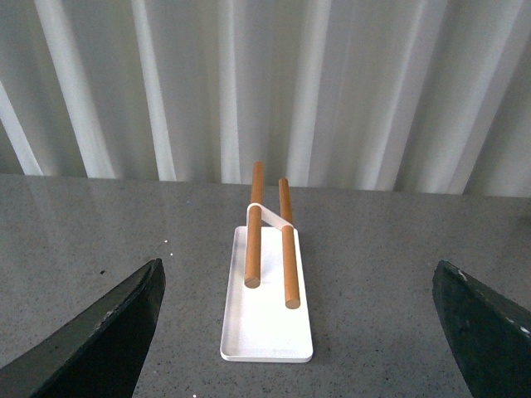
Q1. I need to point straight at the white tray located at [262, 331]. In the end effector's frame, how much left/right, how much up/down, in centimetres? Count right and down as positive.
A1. [-1.2, 26.6]

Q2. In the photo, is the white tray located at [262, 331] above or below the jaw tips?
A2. below

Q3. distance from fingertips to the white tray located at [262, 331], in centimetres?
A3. 32.9

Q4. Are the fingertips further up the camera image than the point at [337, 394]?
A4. yes

